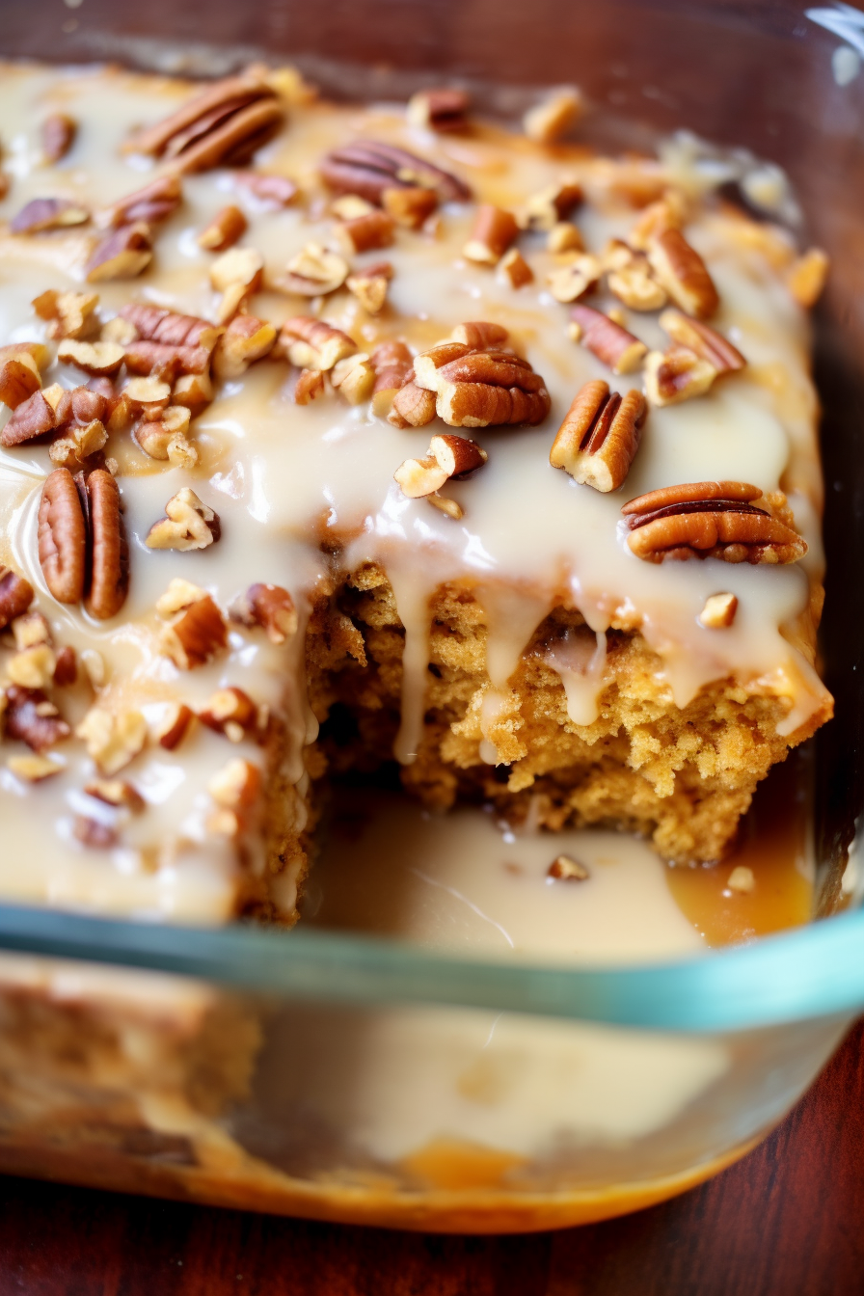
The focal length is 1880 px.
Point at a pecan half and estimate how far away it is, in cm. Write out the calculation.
Location: (709, 525)
Opposite edges: (625, 516), (799, 535)
Size in pixels = √((799 − 625)² + (535 − 516)²) = 175 px
Physical size ≈ 3.1 cm
Distance = focal length × physical size ÷ size in pixels = 1880 × 3.1 ÷ 175 = 33.3 cm
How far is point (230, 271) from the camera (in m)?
0.36
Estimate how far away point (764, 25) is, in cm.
40.6
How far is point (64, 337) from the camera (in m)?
0.35
